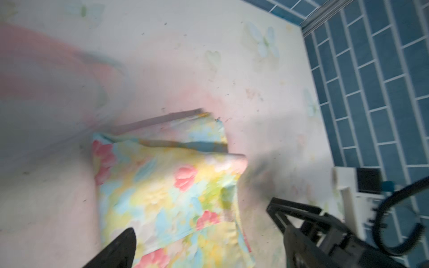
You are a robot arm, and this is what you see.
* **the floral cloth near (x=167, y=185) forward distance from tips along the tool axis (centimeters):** 7.1
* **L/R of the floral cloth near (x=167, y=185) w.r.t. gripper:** left
